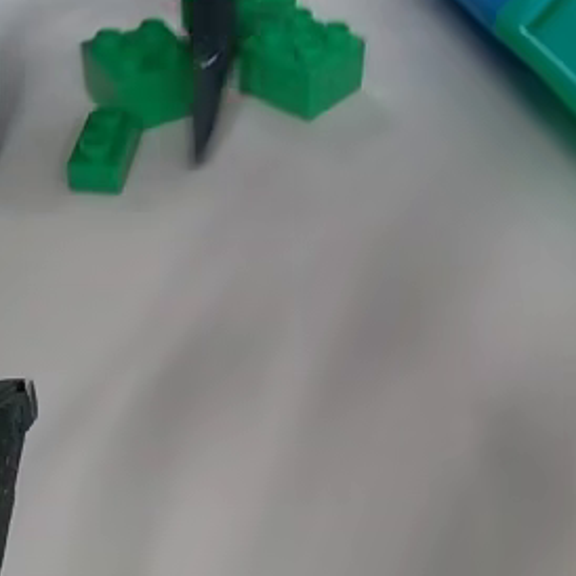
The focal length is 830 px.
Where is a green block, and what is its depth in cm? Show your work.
Pixel: (137, 70)
Edges: (89, 88), (191, 63)
Apparent size = √((191 − 89)² + (88 − 63)²) = 105 px
Physical size ≈ 3.5 cm
Depth = focal length × physical size / apparent size = 830 × 3.5 / 105 = 27.7 cm
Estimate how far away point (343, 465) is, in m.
0.180
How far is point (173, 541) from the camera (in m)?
0.167
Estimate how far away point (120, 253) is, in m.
0.228
